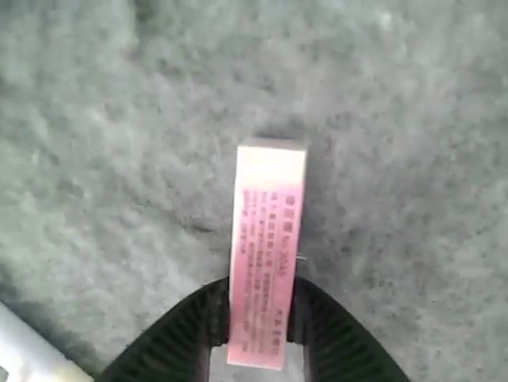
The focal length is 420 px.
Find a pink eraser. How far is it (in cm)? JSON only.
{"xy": [270, 207], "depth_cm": 10.1}
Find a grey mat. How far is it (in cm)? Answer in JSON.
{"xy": [449, 140], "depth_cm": 10.7}
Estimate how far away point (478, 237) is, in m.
0.116
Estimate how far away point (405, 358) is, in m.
0.131
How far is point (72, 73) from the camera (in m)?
0.103
